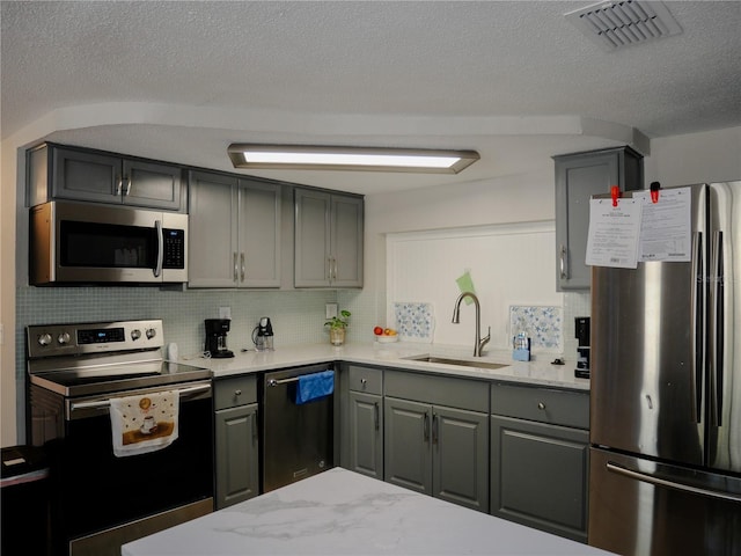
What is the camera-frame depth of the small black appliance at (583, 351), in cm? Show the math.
Edges: (582, 316), (582, 378)
Physical size parallel to the image plane ≈ 32.5 cm
Size in the image = 378 - 316 = 62 px
Focal length ≈ 560 px
Depth = focal length · physical size / size in the image = 560 · 32.5 / 62 = 293.5 cm
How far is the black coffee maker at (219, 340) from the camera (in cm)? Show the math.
Edges: (219, 318), (219, 358)
Physical size parallel to the image plane ≈ 26.4 cm
Size in the image = 358 - 318 = 40 px
Depth = focal length · physical size / size in the image = 560 · 26.4 / 40 = 369.6 cm
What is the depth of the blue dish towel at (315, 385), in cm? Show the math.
Edges: (296, 392), (334, 383)
Physical size parallel to the image plane ≈ 24.9 cm
Size in the image = √((334 - 296)² + (392 - 383)²) = 39 px
Depth = focal length · physical size / size in the image = 560 · 24.9 / 39 = 357.5 cm
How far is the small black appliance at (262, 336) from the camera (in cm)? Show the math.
Edges: (263, 316), (263, 351)
Physical size parallel to the image plane ≈ 24.8 cm
Size in the image = 351 - 316 = 35 px
Depth = focal length · physical size / size in the image = 560 · 24.8 / 35 = 396.8 cm
